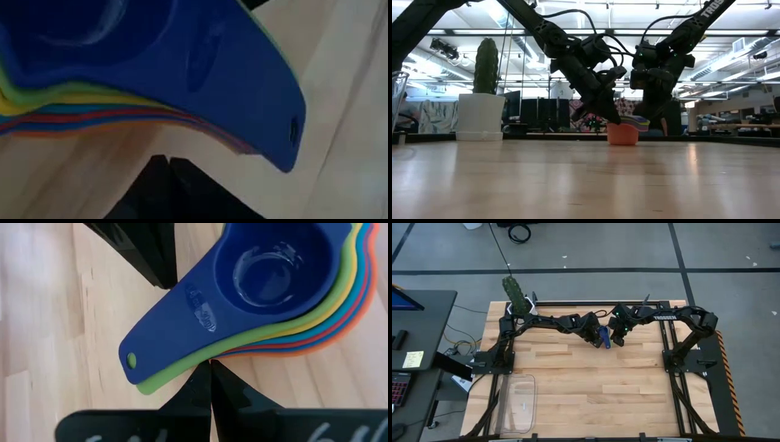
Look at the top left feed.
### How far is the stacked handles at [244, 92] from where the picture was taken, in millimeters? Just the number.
107

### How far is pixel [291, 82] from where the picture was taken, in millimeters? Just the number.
129

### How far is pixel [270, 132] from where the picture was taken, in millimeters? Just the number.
119

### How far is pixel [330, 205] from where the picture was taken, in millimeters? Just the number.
249

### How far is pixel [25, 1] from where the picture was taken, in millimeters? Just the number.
77

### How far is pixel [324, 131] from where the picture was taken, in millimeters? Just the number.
255

